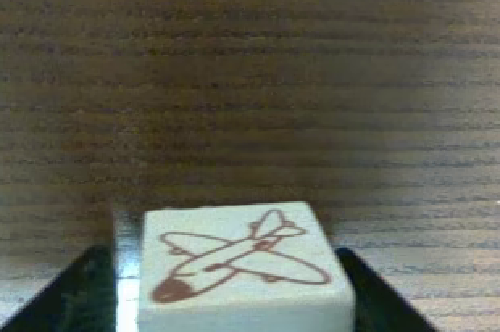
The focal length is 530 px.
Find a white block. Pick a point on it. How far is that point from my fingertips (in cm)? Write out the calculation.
Where the fingertips would meet: pixel (214, 275), depth ≈ 9.5 cm
White block: pixel (245, 305), depth ≈ 7.0 cm
Ahead = object depth − fingertip depth = 7.0 − 9.5 = -2.5 cm
Right of the fingertips ≈ 0.4 cm
Down from the fingertips ≈ -0.5 cm
Total distance = √(ahead² + right² + down²) = √((-2.5)² + 0.4² + (-0.5)²) = 2.6 cm
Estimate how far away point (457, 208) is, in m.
0.10
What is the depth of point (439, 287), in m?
0.11
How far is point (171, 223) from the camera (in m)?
0.09
